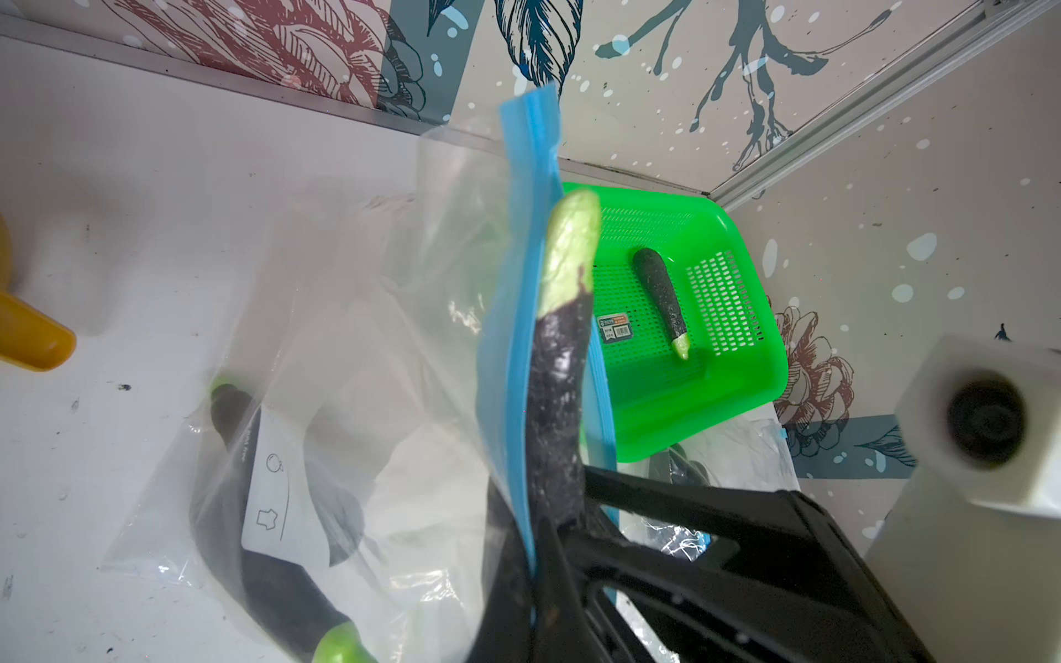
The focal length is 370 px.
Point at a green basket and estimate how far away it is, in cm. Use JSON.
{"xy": [672, 396], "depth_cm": 49.5}
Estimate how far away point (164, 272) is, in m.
0.284
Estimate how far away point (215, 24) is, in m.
0.340
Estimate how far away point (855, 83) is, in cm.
55.2
